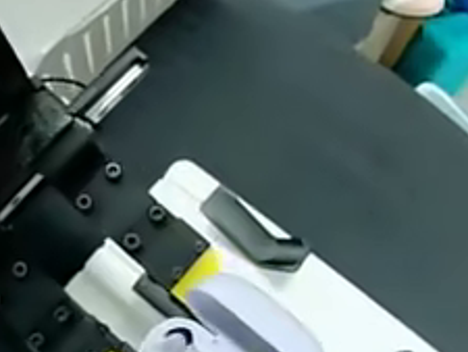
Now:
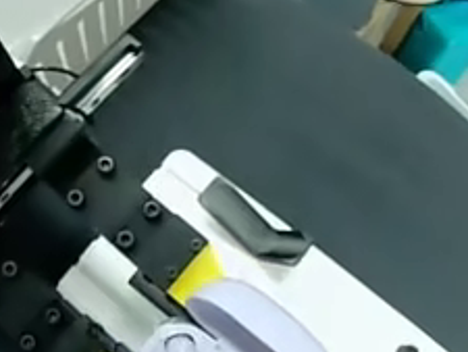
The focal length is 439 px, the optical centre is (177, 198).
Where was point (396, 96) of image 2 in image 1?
[395, 108]
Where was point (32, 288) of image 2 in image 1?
[41, 288]
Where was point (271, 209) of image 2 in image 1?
[271, 218]
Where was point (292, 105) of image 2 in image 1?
[292, 116]
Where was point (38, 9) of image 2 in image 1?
[44, 20]
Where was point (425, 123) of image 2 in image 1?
[422, 134]
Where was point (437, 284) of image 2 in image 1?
[434, 291]
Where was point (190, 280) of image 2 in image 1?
[193, 280]
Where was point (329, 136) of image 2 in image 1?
[328, 147]
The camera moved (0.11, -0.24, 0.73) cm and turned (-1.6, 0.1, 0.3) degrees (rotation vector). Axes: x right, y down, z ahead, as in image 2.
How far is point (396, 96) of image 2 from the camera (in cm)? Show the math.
In image 1: (395, 108)
Lens distortion: too large to triangulate
Depth ≈ 31.2 cm
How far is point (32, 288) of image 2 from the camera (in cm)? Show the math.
In image 1: (41, 288)
Lens distortion: too large to triangulate
Depth ≈ 12.8 cm
